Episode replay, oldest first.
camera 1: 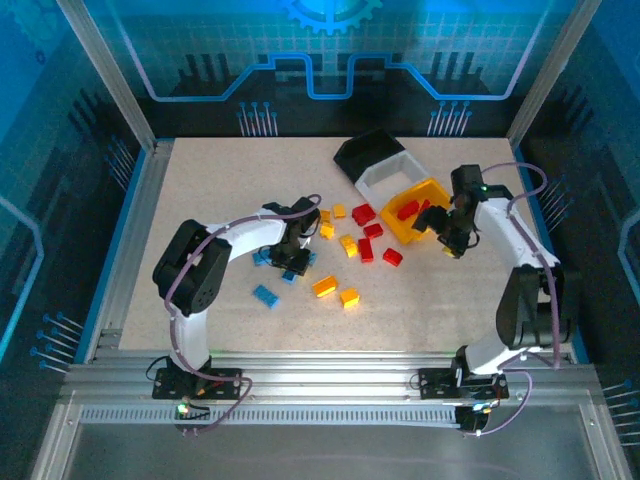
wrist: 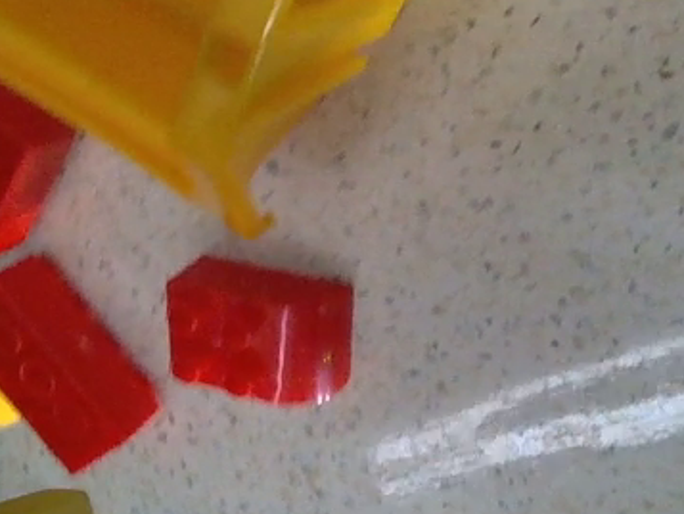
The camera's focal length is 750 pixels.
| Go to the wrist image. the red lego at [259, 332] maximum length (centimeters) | 5.1 |
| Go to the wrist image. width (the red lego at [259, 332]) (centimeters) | 3.6 |
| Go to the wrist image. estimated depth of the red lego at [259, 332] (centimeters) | 19.6 |
